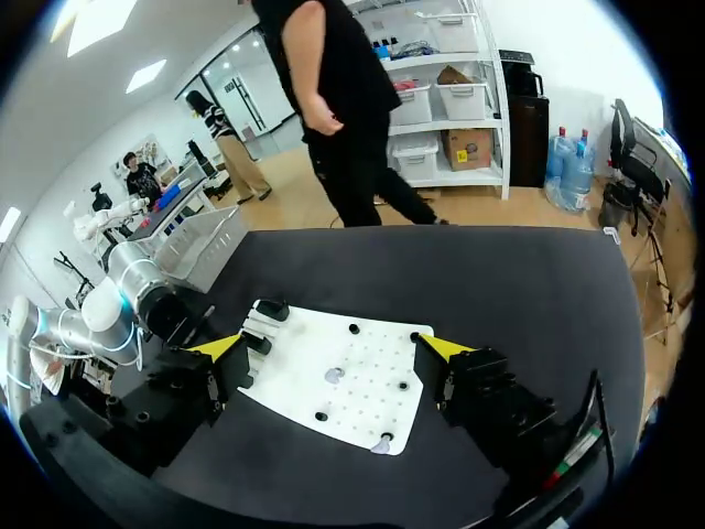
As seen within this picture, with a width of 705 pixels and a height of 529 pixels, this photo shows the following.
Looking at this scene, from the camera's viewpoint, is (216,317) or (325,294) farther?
(216,317)

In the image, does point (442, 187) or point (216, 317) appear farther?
point (442, 187)

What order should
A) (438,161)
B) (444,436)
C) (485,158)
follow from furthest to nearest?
(438,161), (485,158), (444,436)

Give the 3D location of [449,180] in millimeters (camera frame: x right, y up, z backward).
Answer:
(750, 523, -1392)

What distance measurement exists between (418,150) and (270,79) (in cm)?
302.1

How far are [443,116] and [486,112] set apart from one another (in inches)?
11.43

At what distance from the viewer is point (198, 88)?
2967 mm

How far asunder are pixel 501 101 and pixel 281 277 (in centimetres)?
142.4

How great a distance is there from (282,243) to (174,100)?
207.91 inches

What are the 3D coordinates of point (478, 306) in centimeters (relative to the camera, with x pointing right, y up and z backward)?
(17.6, -6.3, -25.2)

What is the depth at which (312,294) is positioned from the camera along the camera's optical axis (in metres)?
0.370

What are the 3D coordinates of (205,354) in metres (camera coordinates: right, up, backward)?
(-0.051, -0.037, -0.073)

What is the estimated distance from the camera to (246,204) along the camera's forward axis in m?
2.792

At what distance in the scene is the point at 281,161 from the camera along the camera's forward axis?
3447 millimetres

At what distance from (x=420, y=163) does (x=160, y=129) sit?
15.832 ft

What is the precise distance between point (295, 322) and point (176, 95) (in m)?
5.444

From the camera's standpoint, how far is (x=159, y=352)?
41.5 centimetres

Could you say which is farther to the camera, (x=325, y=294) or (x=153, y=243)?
(x=153, y=243)

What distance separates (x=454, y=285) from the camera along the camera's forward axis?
28.6cm

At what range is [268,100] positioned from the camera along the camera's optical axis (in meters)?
3.118

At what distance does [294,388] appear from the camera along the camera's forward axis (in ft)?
0.863

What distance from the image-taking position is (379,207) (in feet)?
5.756

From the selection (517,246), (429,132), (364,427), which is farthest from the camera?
(429,132)
